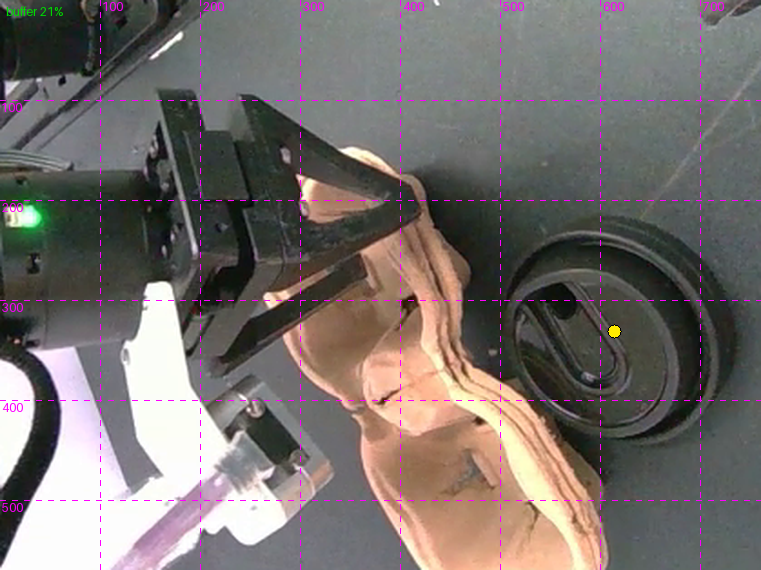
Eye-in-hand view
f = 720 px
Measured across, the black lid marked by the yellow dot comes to 8 cm.
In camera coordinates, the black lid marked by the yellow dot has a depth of 26 cm.
